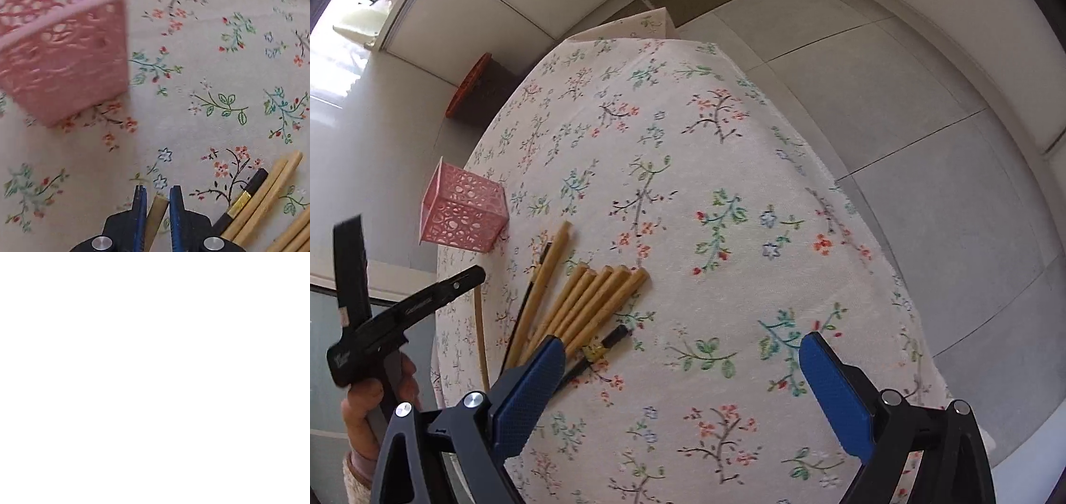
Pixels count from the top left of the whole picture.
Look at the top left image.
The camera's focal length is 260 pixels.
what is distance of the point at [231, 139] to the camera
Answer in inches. about 6.6 inches
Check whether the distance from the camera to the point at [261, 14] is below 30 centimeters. yes
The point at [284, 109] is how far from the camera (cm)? about 17.6 centimeters
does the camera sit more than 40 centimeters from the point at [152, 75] no
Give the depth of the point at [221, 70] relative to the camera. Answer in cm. about 18.2 centimeters
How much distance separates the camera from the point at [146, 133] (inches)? about 6.5 inches
